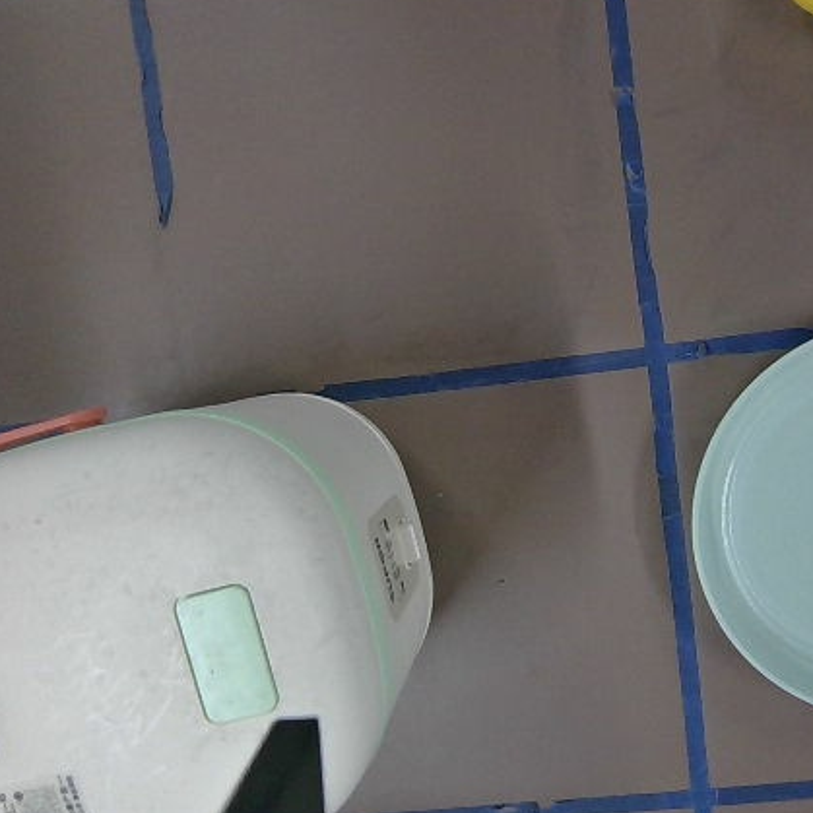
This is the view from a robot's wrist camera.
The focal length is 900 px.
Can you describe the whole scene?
A white appliance with pale green trim and a pale green rounded rectangle on top sits at the lower left, and part of a round pale green dish shows at the right edge. They rest on a brownish-grey surface marked with lines of blue tape. Bits of a reddish object and a yellow object show at the left edge and top right corner, and a black tip pokes in at the bottom.

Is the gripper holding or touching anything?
The gripper doesn't appear to be holding anything, though its black tip overlaps the white appliance in view, so contact can't be ruled out.

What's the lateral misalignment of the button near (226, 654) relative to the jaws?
It's 11.2 cm left.

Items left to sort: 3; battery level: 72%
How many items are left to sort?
There are 3 items left to sort.

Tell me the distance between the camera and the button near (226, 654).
The depth is 30.0 cm.

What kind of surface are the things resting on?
A brownish-grey surface with blue tape lines

